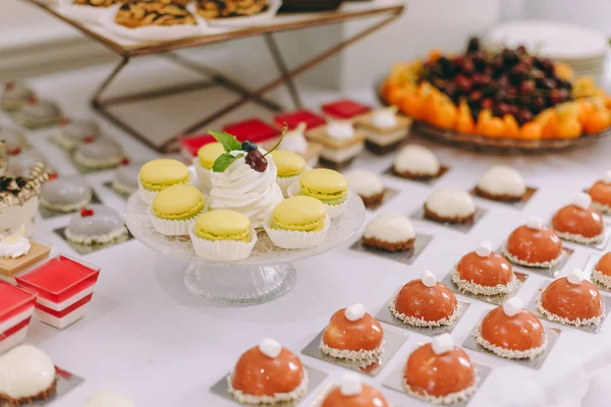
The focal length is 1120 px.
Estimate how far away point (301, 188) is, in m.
1.01
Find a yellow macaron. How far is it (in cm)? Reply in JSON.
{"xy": [223, 226], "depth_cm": 92.7}
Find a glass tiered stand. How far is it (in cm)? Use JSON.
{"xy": [247, 271], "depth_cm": 102.3}
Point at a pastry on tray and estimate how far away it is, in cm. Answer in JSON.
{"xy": [512, 332], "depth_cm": 94.7}
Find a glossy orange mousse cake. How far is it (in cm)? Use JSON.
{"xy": [268, 375], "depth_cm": 88.6}
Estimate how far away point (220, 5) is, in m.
1.22
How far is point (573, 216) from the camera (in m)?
1.14
